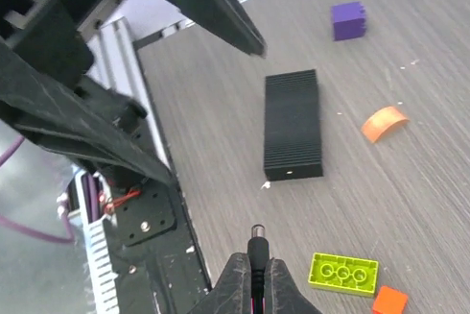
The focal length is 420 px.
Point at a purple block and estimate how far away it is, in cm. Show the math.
Pixel: (348, 12)
Endpoints: (333, 23), (364, 19)
Apparent span = √((364 - 333)² + (23 - 19)²) = 31 px
Physical span ≈ 4.0 cm
Depth = focal length × physical span / apparent span = 420 × 4.0 / 31 = 54.2 cm
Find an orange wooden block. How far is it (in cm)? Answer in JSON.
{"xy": [390, 301], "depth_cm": 38.2}
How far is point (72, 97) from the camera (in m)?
0.179
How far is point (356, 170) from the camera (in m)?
0.474
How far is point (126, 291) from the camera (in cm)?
46.6
